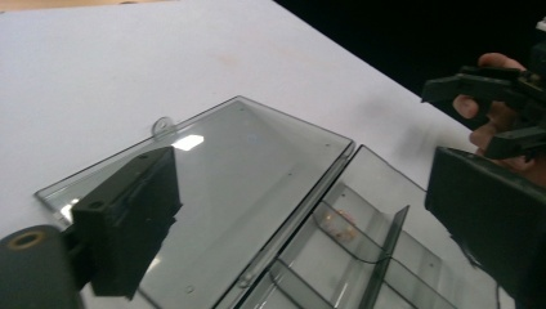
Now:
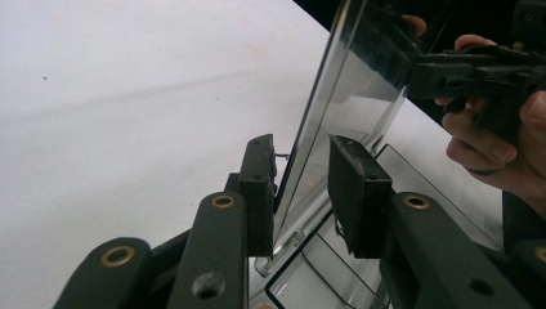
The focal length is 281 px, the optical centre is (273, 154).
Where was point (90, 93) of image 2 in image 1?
[35, 139]
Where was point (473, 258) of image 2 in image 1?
on the gripper
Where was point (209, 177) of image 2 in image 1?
hidden
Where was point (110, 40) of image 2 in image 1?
[58, 76]
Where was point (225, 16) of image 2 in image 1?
[190, 26]
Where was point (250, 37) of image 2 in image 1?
[217, 46]
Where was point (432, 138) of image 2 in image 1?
[424, 123]
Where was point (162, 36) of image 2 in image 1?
[118, 62]
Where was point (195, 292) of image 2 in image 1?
on the gripper
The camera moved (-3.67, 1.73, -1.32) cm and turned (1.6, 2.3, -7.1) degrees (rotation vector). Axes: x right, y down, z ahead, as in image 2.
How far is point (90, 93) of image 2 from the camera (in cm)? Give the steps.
In image 1: (35, 139)
Lens distortion: small
Corrected for the turn = (35, 139) rotated by (-1.6, -2.3, 7.1) degrees = (19, 115)
Shift in x = 19 - 90 = -71 px
Pixels from centre = 19 - 273 = -254 px
Depth = (focal length * move right - pixels from centre * move ahead) / shift = (281 * (-3.67) - (-254) * (-1.32)) / (-71) = (-1031.27 - 335.28) / (-71) = -1366.55 / (-71) = 19.2 cm
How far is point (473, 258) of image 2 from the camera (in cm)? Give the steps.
In image 1: it moves with the camera, so can't triangulate
Depth by eye ≈ 5.2 cm
